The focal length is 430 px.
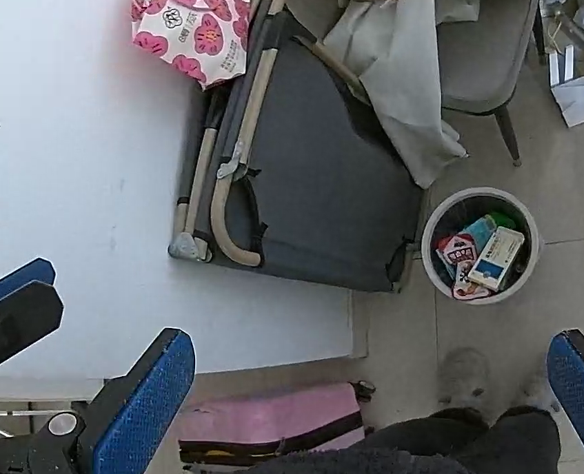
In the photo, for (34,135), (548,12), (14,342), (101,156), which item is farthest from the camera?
(548,12)

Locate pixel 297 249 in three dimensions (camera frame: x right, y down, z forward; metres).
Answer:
(0.010, 0.023, 0.785)

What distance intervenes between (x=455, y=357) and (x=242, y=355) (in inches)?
22.39

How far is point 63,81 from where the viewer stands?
51.4 cm

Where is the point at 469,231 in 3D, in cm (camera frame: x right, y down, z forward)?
(38.1, -1.0, 87.0)

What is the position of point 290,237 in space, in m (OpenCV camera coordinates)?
(-0.003, 0.001, 0.765)

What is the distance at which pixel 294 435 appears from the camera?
84.5cm

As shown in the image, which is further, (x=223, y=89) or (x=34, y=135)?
(x=223, y=89)

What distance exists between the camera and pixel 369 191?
0.94 m

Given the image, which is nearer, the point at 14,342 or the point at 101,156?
the point at 14,342

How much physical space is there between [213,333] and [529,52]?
1.14 meters

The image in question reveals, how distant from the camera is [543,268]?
3.134 ft

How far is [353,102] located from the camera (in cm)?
83.7

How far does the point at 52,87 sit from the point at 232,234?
0.35m

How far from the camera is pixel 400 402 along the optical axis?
3.630 ft

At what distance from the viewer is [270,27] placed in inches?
25.16

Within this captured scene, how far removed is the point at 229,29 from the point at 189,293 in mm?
429

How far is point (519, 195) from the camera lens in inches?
40.20

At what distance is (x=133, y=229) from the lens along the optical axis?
24.19 inches

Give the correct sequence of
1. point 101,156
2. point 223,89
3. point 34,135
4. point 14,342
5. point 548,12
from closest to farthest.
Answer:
1. point 14,342
2. point 34,135
3. point 101,156
4. point 223,89
5. point 548,12

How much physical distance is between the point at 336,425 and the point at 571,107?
1.04 metres

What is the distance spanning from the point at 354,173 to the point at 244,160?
1.110ft

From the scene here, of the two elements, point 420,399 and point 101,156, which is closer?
point 101,156
